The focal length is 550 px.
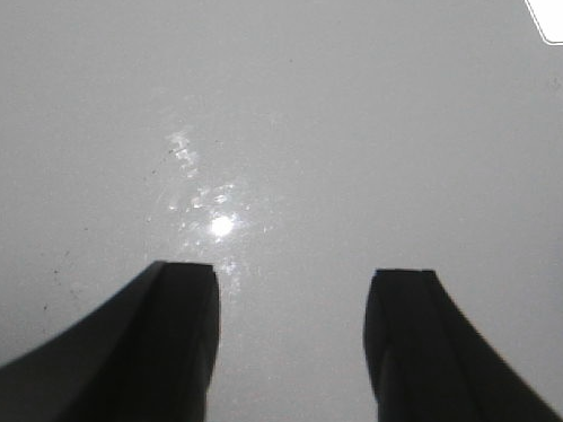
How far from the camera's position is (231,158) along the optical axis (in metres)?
0.36

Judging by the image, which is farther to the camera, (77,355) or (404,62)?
(404,62)

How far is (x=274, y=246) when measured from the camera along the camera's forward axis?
32.2cm

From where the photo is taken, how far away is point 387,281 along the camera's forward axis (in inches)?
4.29

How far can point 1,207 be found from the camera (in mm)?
340

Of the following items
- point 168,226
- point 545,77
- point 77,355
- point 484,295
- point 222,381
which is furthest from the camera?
point 545,77

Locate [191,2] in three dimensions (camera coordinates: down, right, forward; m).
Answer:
(-0.167, -0.073, 0.439)

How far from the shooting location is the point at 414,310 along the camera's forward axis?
0.10 m

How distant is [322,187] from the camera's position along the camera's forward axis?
34.3cm

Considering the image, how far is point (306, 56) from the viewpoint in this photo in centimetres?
40.5

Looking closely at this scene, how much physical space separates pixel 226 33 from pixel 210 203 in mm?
155

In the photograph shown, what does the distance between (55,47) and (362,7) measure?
23.7 centimetres

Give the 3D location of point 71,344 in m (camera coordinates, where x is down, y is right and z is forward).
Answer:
(0.020, -0.031, 0.084)

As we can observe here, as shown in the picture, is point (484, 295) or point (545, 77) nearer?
point (484, 295)

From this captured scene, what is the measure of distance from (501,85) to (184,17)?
0.24 meters

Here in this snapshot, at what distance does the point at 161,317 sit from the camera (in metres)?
0.10

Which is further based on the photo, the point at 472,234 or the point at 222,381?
the point at 472,234

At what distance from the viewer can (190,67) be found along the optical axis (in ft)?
1.32

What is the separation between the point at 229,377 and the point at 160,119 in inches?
7.10

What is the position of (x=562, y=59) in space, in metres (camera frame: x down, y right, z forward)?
(-0.112, 0.207, 0.400)

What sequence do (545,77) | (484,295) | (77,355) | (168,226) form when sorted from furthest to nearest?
(545,77), (168,226), (484,295), (77,355)

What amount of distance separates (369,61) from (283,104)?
0.250ft

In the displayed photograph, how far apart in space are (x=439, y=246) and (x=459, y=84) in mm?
135
